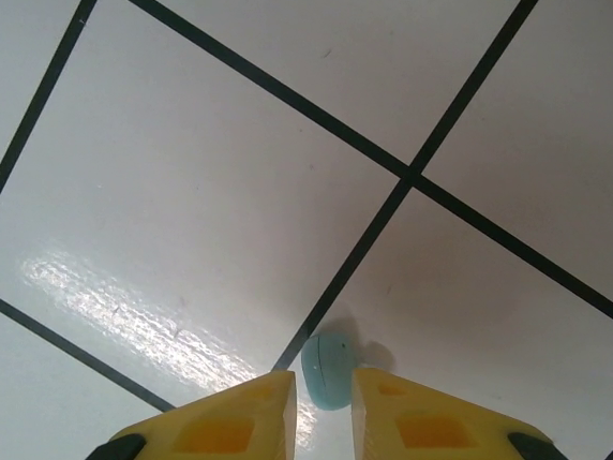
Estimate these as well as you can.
In this picture, how far from the camera is the spot at (588,49) (centimetres)? Answer in JSON.
Answer: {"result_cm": 10.9}
Say which is more distant from the camera: the spot at (162,440) or the spot at (337,191). Answer in JSON.
Answer: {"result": "spot at (337,191)"}
What's the range from the camera to the spot at (448,202) (centimetres)? Answer in JSON.
Answer: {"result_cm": 11.7}
Find the distance between the spot at (448,335) and the camera. Answer in centimetres. Answer in JSON.
Answer: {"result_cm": 12.3}
